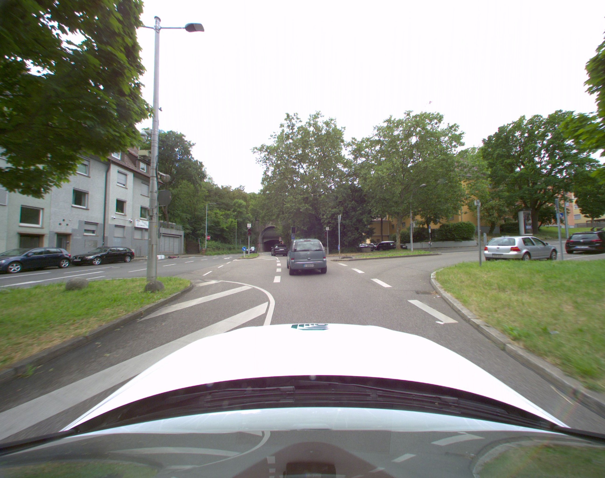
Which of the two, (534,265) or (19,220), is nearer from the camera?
(534,265)

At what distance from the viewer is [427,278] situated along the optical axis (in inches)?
313

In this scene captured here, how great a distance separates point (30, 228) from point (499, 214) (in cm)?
5398

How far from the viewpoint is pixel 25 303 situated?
5244 mm

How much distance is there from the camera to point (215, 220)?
43774mm

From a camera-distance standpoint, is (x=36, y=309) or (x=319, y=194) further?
(x=319, y=194)

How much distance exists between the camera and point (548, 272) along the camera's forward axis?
6.88 meters

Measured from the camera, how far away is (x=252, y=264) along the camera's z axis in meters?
15.5

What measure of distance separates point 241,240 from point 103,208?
46.7 metres

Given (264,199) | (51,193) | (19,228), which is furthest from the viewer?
(264,199)

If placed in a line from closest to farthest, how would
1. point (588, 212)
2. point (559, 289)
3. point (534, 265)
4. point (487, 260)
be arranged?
point (559, 289), point (534, 265), point (487, 260), point (588, 212)

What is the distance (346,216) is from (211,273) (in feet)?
65.2

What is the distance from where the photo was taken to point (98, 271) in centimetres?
1295

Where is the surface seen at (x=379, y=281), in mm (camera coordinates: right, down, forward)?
(2529, 1513, 7867)

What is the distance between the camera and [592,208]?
160 feet

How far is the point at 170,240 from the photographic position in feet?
110

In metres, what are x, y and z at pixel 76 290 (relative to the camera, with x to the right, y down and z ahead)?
(-6.72, 1.52, 6.62)

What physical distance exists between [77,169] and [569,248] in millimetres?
25124

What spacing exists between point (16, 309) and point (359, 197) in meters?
27.9

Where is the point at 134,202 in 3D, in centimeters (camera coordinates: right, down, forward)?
(-2018, -411, 2645)

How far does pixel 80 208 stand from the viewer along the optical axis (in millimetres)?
20415

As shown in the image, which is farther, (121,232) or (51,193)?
(121,232)

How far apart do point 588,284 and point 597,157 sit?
120 inches
